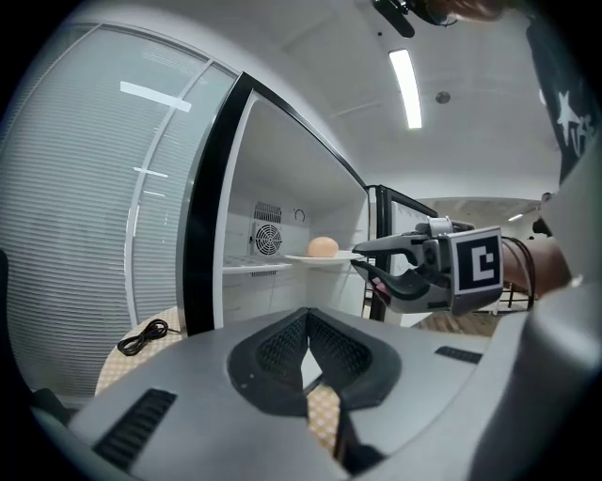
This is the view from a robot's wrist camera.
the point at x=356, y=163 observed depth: 104.2 inches
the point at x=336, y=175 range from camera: 11.4 inches
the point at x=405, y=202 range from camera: 15.5 inches
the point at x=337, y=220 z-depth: 17.2 inches
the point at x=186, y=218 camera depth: 3.4 inches
